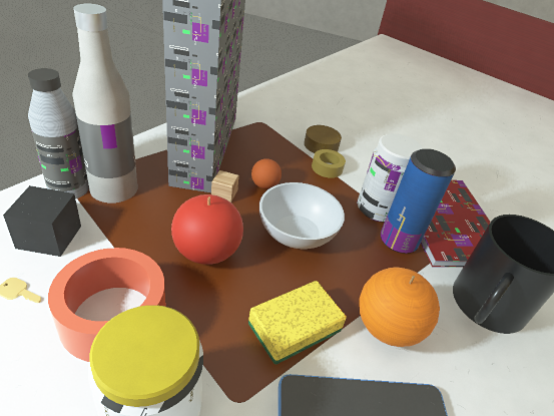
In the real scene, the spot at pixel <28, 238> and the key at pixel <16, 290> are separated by 2.3 inches, point to point.
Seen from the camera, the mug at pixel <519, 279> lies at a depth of 17.7 inches.
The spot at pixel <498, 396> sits 17.4 inches from the camera.
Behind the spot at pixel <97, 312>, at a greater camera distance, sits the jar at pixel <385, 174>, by 4.4 inches.
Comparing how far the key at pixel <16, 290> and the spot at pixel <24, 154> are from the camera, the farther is the spot at pixel <24, 154>.
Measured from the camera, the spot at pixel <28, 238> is 19.3 inches away.
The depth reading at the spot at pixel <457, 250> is 22.9 inches.
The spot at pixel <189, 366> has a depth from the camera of 12.7 inches.
